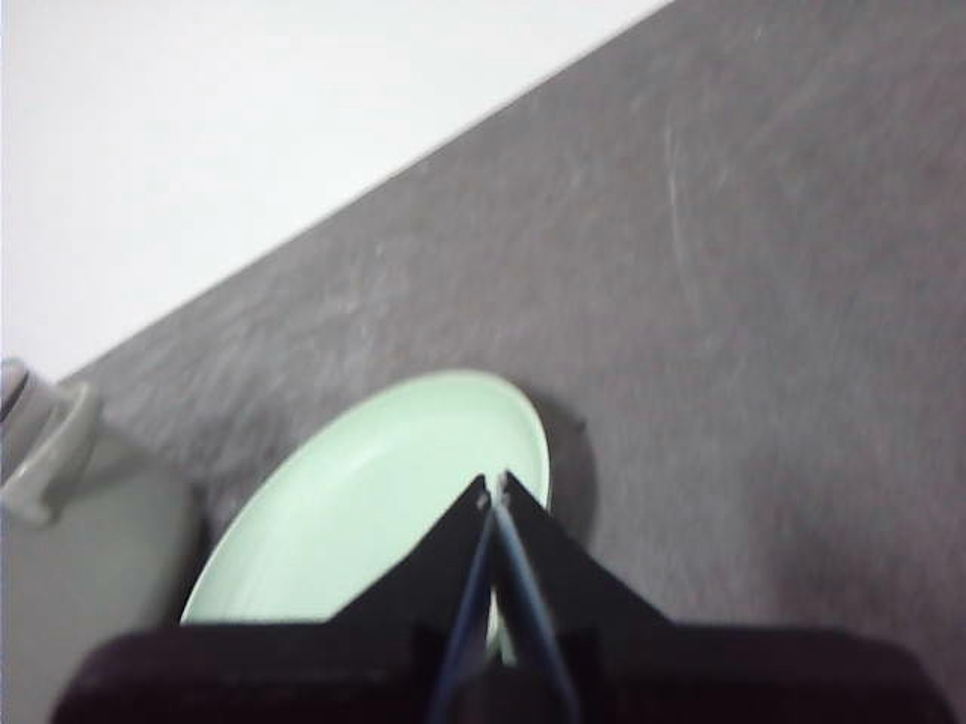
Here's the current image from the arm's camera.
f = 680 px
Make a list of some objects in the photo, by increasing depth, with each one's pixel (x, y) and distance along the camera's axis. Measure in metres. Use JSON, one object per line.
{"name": "gray pot", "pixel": [101, 540], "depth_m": 0.327}
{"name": "light green plate", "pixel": [359, 495], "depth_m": 0.357}

